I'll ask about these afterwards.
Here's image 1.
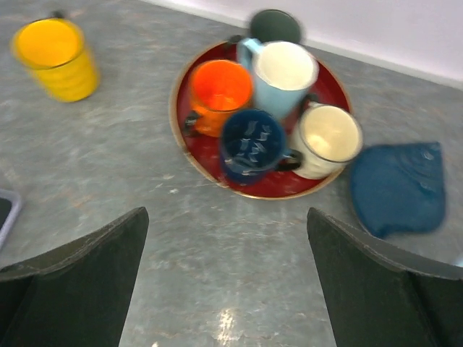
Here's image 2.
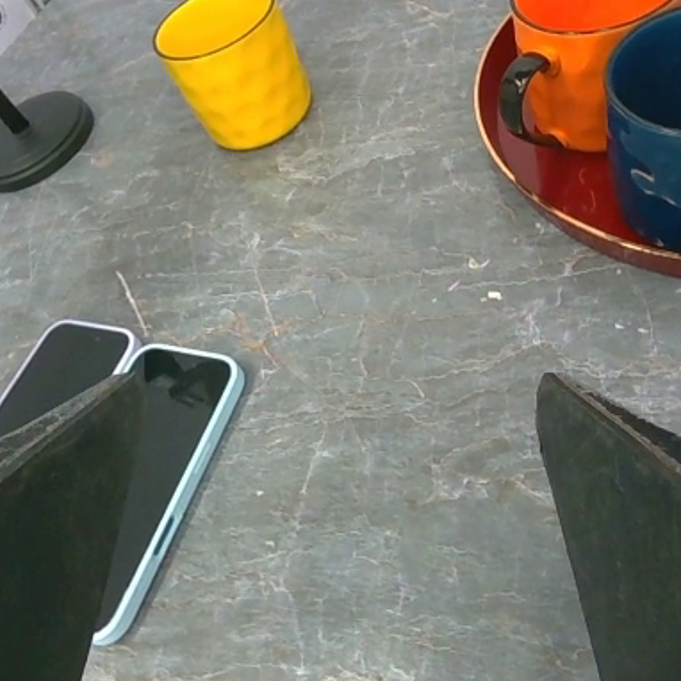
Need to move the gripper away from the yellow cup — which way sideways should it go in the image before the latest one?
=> right
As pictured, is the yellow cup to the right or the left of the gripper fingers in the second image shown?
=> left
